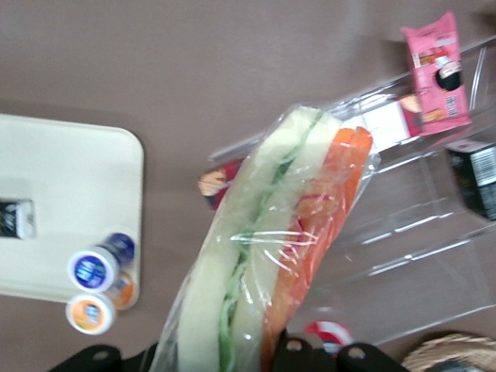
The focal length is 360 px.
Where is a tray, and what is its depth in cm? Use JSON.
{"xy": [39, 162], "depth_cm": 50.5}
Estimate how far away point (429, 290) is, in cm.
50.9
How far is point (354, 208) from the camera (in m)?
0.491
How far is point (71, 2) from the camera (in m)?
0.464
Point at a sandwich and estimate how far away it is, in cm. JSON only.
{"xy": [264, 266], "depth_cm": 12.5}
